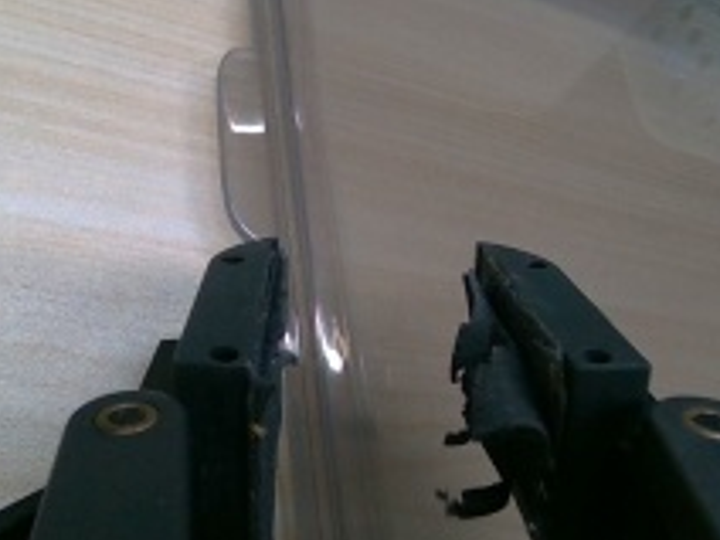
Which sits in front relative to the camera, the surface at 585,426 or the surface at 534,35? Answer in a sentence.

The surface at 585,426 is closest.

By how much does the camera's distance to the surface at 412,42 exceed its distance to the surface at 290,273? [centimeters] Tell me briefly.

by 5 cm

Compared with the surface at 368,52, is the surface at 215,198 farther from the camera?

No

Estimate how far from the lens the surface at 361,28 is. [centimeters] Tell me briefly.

Somewhere near 17 cm.

